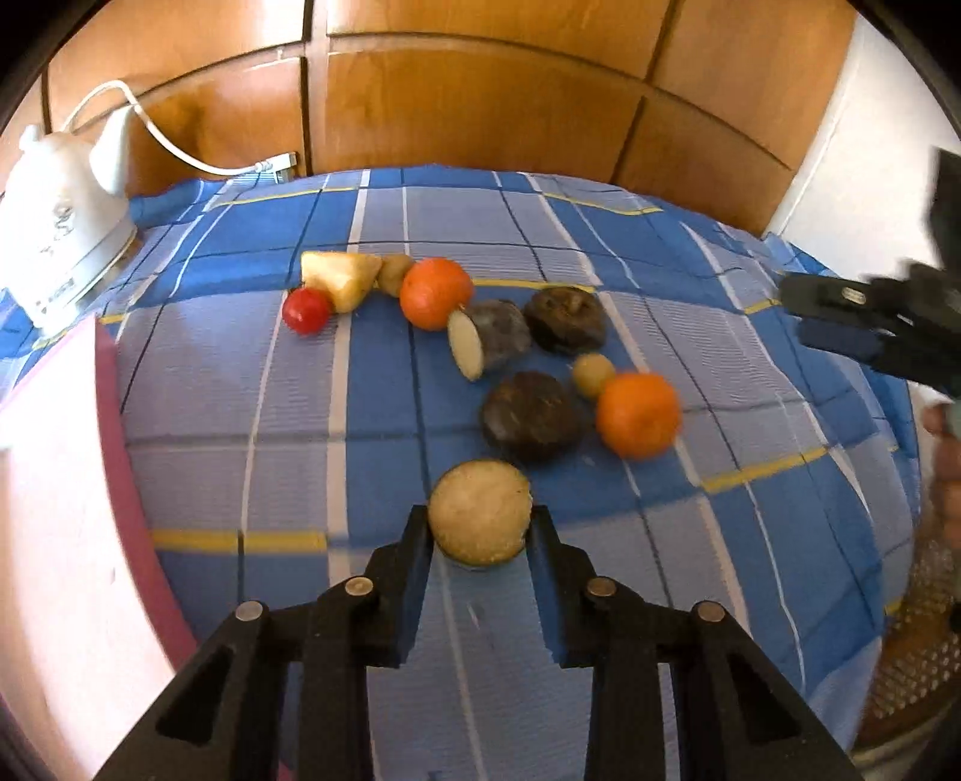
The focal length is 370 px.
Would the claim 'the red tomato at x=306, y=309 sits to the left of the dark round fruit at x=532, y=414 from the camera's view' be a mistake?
No.
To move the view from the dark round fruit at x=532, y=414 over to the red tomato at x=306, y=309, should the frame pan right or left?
Left.
